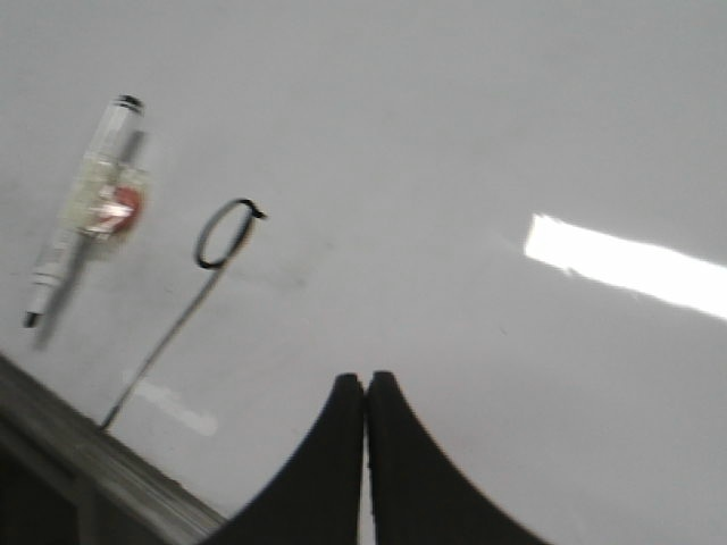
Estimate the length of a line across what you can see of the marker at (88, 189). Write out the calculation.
Actual span ≈ 14.9 cm
Opposite edges: (25, 324), (132, 97)
Span in pixels = √((132 - 25)² + (324 - 97)²) = 251 px
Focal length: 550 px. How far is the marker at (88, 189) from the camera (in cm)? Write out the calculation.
Distance from the camera = focal length × actual span / span in pixels = 550 × 14.9 / 251 = 32.6 cm
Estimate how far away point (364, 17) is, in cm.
33.3
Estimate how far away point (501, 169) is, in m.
0.263
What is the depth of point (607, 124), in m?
0.259
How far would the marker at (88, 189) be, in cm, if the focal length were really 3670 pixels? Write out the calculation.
Distance from the camera = focal length × actual span / span in pixels = 3670 × 14.9 / 251 = 217.9 cm
